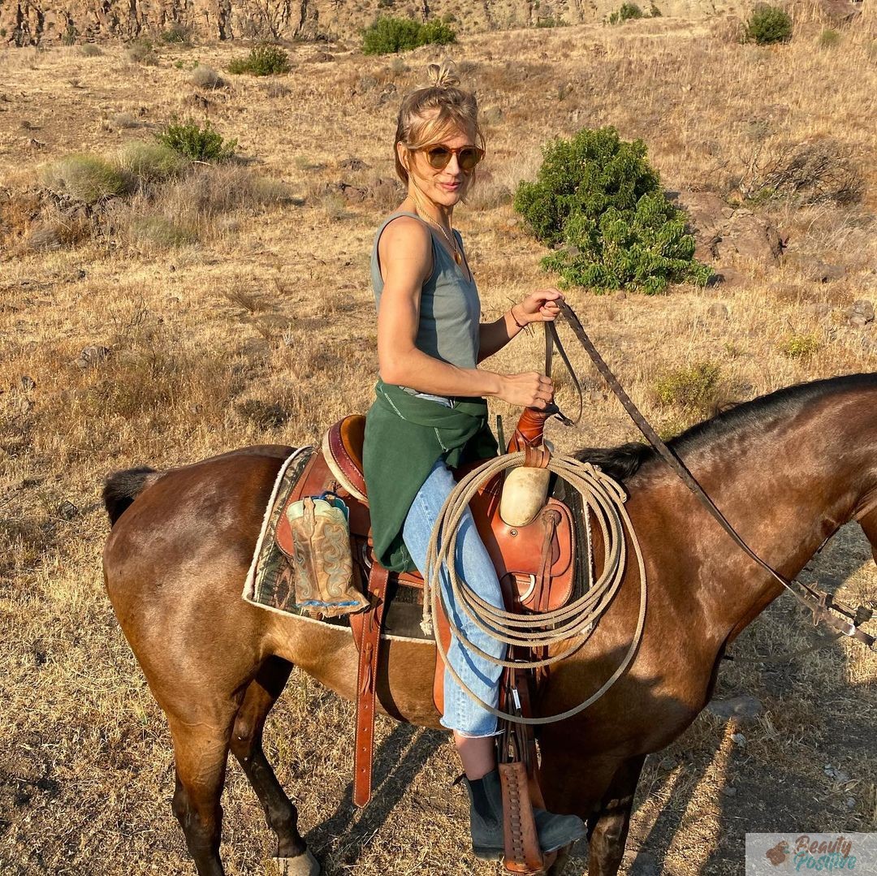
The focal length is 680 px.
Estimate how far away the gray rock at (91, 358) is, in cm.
771.5
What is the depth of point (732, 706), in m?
3.85
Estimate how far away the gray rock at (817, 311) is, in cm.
905.5
